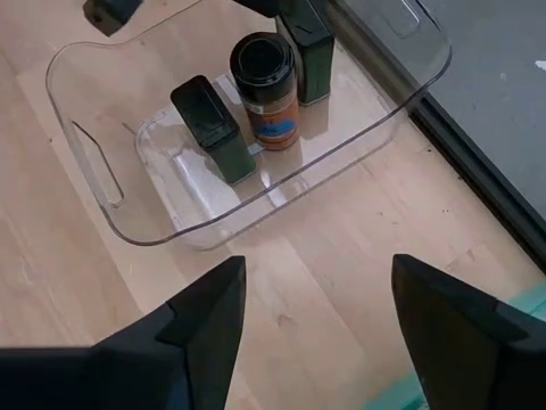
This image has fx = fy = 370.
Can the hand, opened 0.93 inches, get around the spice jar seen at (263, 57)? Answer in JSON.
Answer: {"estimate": false}
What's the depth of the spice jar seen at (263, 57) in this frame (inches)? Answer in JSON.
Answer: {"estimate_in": 9.7}
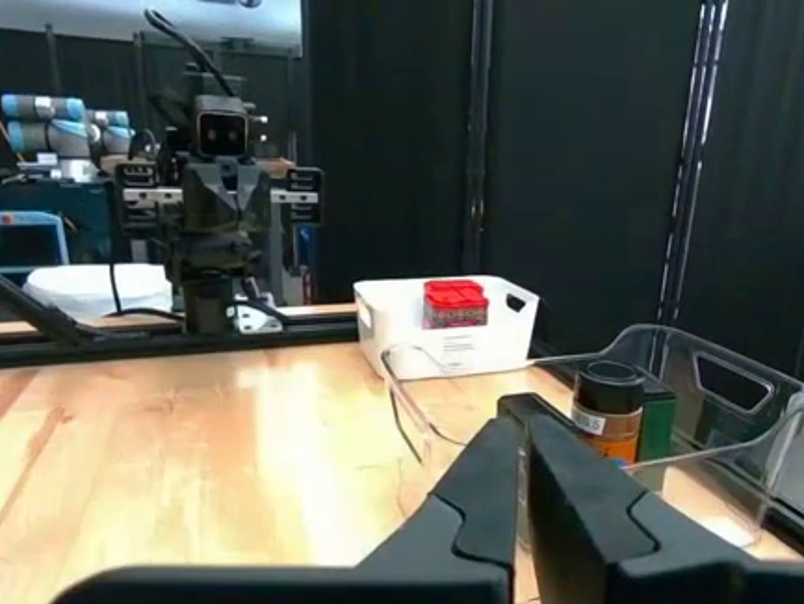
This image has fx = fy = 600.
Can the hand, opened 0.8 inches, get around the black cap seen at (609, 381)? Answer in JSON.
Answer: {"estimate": false}
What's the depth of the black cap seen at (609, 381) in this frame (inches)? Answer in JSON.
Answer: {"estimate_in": 14.8}
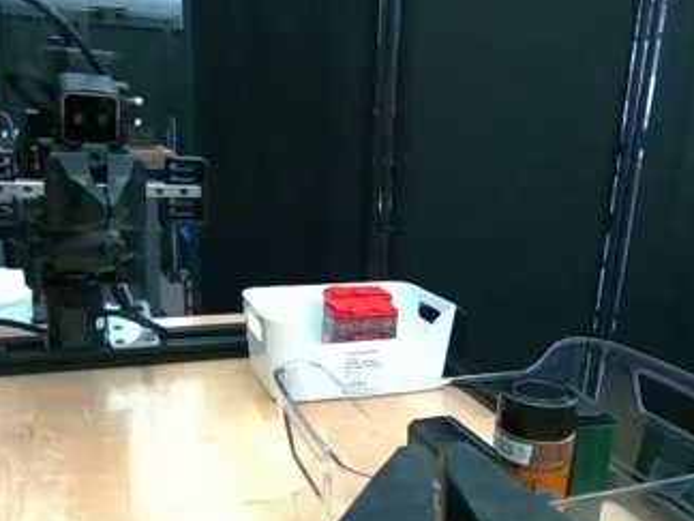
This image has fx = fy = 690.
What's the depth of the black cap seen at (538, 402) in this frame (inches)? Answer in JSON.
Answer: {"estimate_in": 14.9}
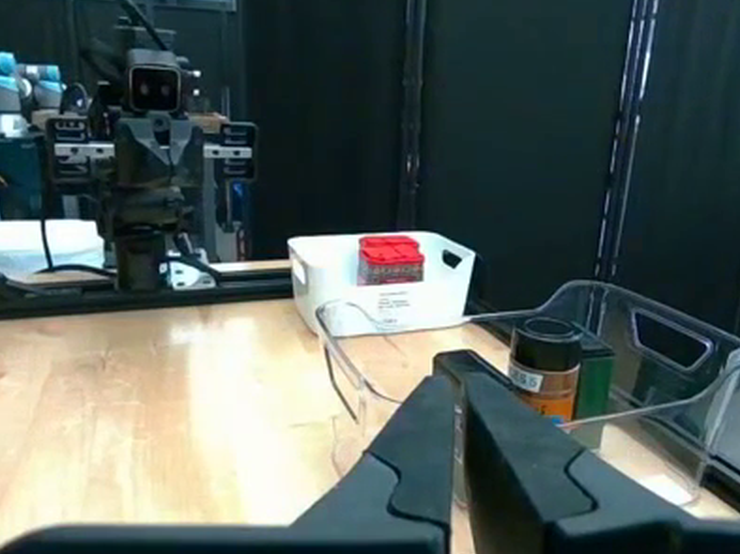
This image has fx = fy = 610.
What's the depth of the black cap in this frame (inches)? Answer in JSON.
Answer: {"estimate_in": 14.6}
